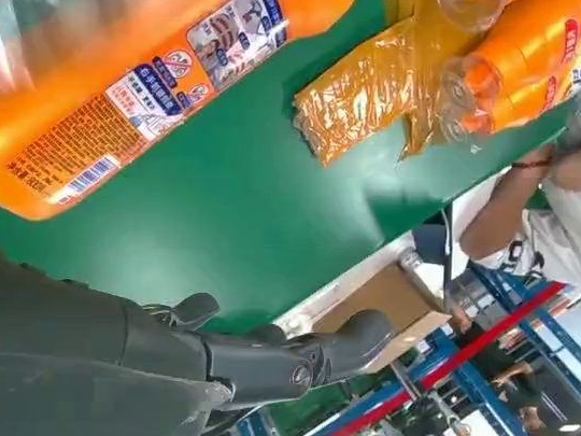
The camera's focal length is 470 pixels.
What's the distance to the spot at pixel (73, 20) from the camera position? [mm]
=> ~212 mm
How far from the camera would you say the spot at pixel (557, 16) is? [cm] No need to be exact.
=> ~42 cm
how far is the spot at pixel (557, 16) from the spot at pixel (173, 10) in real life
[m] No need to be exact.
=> ~0.37 m
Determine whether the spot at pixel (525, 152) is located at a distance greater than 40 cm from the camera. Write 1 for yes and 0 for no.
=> 1
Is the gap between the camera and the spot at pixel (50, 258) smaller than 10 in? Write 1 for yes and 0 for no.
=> 0
